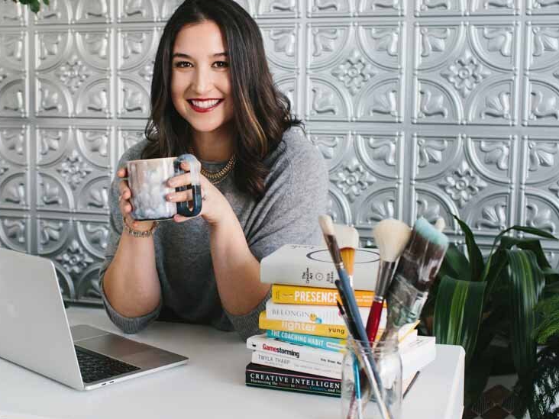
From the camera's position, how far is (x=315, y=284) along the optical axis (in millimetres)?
1320

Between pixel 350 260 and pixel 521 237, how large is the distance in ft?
5.46

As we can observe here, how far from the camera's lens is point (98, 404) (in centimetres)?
123

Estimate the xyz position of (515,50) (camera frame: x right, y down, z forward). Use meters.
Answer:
(0.77, -0.52, 2.66)

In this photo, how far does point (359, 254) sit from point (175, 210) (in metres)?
0.32

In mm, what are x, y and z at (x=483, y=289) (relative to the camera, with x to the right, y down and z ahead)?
(548, 217, 2199)

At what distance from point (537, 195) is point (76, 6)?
71.8 inches

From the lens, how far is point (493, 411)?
2.31m

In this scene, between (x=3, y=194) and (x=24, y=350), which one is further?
(x=3, y=194)

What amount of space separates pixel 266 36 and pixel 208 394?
1808mm

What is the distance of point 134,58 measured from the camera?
2978 mm

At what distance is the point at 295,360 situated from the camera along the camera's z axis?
4.26 ft

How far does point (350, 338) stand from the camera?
112cm

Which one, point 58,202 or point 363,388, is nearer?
point 363,388

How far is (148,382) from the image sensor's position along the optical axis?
4.37 feet

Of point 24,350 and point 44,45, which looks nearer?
point 24,350

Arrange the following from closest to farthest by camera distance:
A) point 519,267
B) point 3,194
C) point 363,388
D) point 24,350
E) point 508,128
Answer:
point 363,388 → point 24,350 → point 519,267 → point 508,128 → point 3,194

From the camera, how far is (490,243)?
2.77 metres

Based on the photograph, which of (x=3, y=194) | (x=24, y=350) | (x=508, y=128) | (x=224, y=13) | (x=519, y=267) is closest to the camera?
(x=24, y=350)

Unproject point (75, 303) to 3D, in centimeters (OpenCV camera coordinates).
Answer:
(-82, 38, 315)

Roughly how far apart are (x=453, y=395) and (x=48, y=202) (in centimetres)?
217

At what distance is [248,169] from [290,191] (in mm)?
110

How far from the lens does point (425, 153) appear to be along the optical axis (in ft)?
9.06
